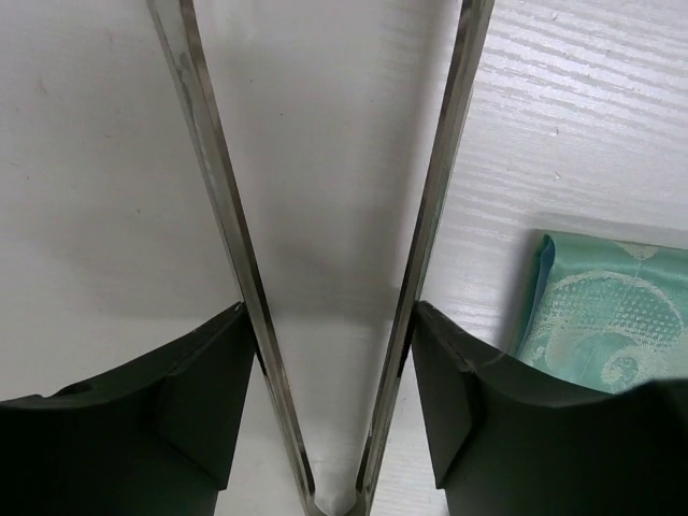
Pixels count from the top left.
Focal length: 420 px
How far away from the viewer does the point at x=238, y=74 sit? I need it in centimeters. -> 12.3 centimeters from the camera.
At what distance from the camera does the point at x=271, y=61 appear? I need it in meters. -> The camera is 0.121 meters from the point at x=271, y=61.
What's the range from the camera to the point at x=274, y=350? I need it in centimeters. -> About 15.3 centimeters.
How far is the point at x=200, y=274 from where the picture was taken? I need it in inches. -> Somewhere near 5.7 inches.
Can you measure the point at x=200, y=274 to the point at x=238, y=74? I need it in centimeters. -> Best guess: 6.6 centimeters.
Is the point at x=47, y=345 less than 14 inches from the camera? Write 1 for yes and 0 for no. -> 1
